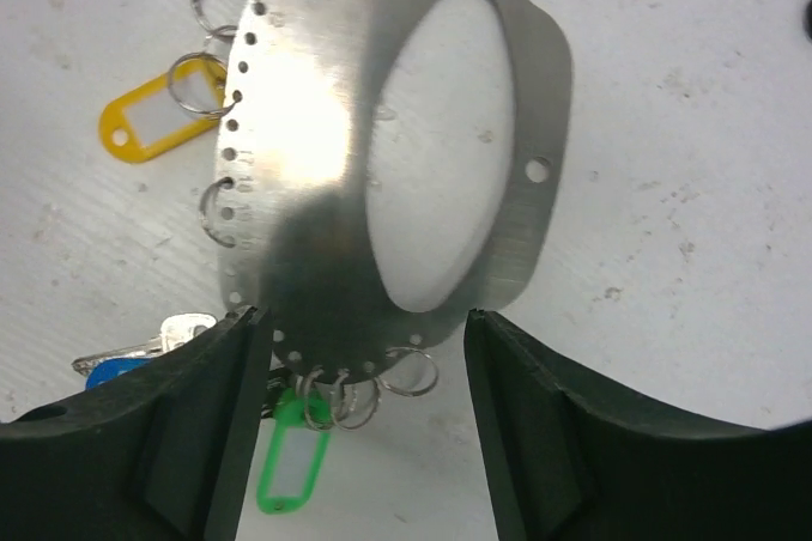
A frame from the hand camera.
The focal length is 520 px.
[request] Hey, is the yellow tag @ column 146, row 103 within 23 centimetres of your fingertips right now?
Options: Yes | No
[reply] Yes
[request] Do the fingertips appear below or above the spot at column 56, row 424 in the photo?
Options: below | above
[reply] above
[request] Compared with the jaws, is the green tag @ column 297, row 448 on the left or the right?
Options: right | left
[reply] left
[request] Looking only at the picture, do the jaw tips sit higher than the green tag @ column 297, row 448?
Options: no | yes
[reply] yes
